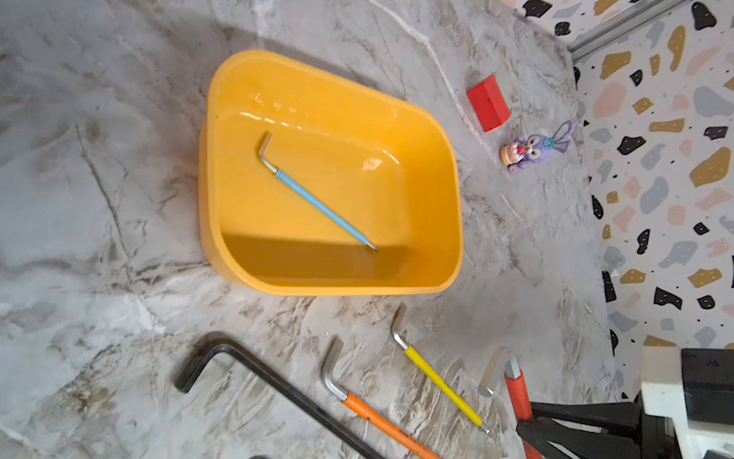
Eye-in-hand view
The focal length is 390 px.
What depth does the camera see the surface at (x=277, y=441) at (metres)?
0.30 metres
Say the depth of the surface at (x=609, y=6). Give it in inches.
29 inches
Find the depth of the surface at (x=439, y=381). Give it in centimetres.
41 centimetres
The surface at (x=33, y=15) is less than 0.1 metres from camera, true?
No
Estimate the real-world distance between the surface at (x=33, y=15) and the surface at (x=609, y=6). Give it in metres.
0.82 metres
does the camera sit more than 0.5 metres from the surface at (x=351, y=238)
No
